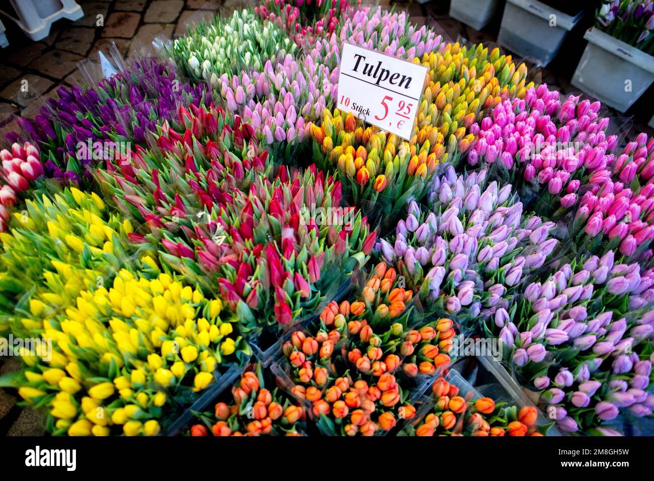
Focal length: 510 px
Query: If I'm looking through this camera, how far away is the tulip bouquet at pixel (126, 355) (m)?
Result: 0.80 meters
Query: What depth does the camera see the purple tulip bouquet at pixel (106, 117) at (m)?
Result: 1.22 meters
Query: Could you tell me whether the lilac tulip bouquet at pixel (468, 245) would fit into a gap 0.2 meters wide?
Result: no
